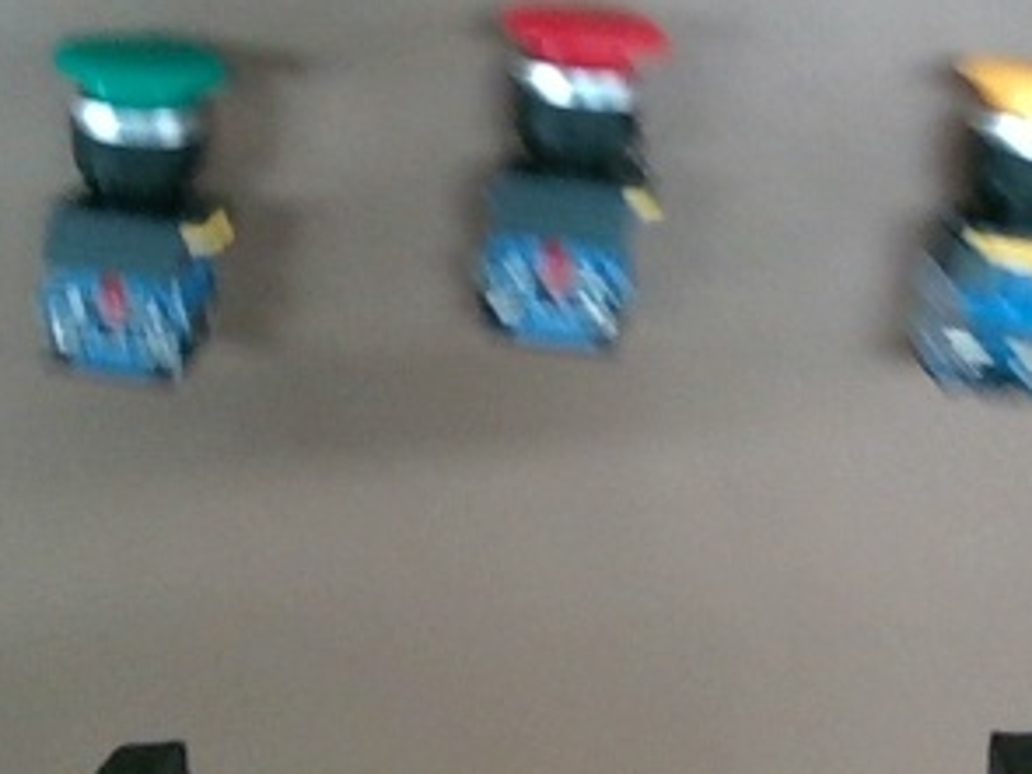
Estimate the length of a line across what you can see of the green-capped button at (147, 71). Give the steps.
Physical size ≈ 3.5 cm
Endpoints: (61, 71), (225, 71)
Apparent size = 225 − 61 = 164 px
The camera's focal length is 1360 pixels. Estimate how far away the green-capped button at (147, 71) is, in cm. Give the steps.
Depth = focal length × physical size / apparent size = 1360 × 3.5 / 164 = 29.0 cm
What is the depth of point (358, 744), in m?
0.382
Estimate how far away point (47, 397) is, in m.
0.353
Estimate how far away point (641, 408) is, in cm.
35.9
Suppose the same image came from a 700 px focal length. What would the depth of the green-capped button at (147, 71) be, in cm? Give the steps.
Depth = focal length × physical size / apparent size = 700 × 3.5 / 164 = 14.9 cm
